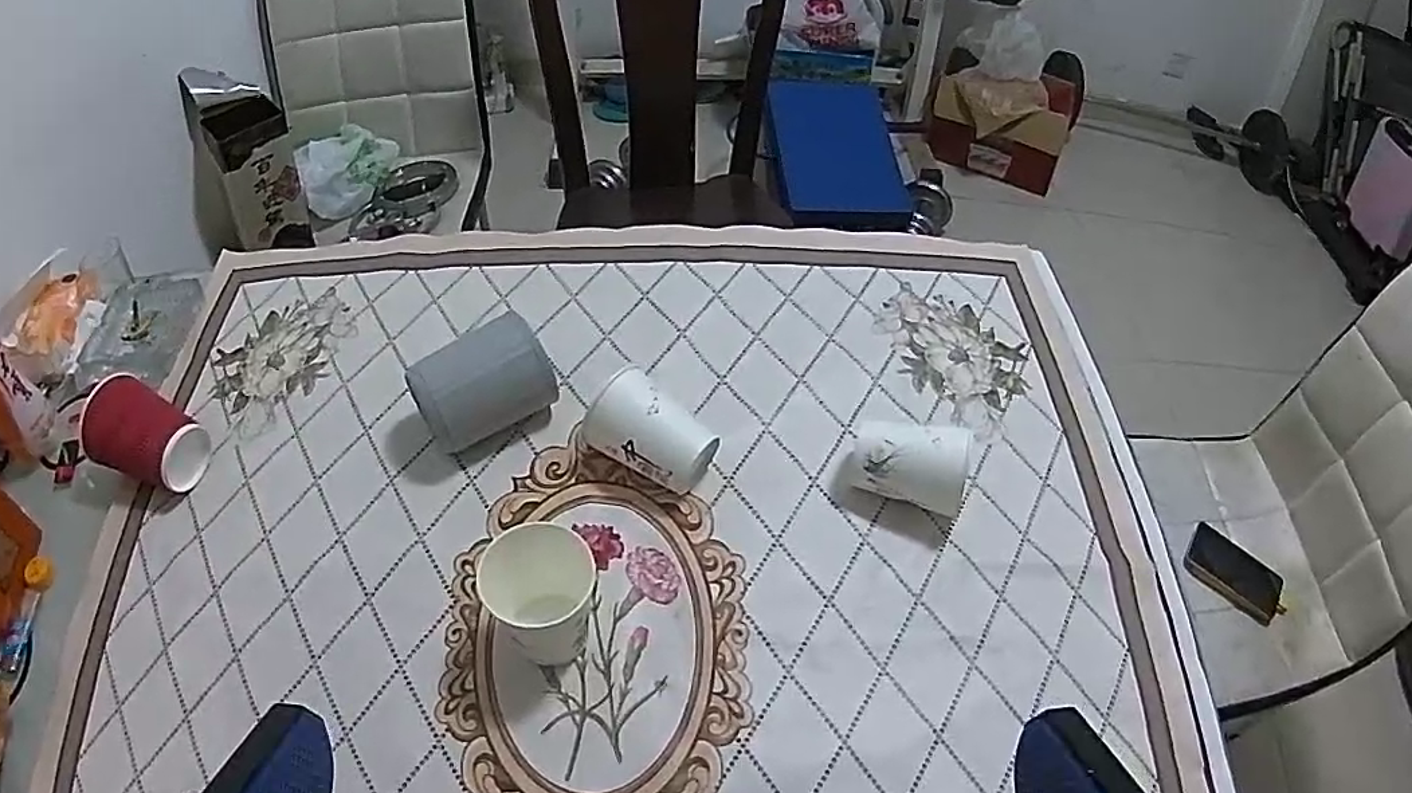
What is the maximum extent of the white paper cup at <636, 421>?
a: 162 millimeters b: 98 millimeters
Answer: b
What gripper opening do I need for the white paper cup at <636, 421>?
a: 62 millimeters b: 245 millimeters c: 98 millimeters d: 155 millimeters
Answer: a
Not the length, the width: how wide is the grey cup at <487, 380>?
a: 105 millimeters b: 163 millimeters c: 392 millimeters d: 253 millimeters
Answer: a
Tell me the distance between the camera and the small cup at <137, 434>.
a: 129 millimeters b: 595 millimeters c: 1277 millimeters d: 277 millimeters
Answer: b
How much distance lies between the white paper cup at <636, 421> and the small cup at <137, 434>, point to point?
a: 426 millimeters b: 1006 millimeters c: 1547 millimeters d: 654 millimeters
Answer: a
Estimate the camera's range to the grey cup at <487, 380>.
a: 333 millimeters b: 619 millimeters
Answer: b
